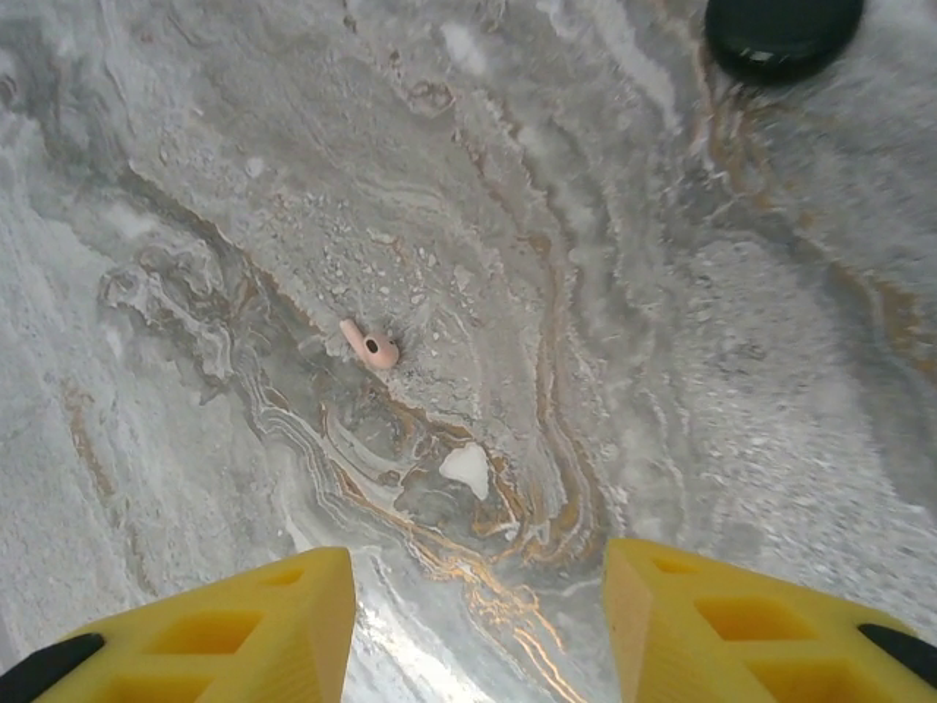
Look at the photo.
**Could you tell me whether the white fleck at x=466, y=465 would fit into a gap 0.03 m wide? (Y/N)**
Y

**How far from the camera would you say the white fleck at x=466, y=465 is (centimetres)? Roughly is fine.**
22 cm

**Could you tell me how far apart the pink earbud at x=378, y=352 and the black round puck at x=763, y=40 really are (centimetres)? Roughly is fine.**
17 cm

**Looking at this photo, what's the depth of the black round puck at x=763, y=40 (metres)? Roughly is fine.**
0.19 m

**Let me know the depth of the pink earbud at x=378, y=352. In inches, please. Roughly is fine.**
9 in

